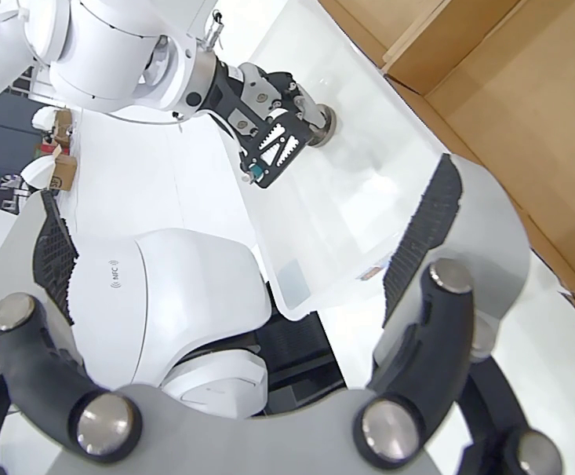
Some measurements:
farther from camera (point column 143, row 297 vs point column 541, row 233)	point column 143, row 297
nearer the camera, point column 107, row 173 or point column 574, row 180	point column 574, row 180
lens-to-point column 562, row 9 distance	28.1 cm
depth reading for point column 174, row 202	241.5 cm
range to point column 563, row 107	28.3 cm
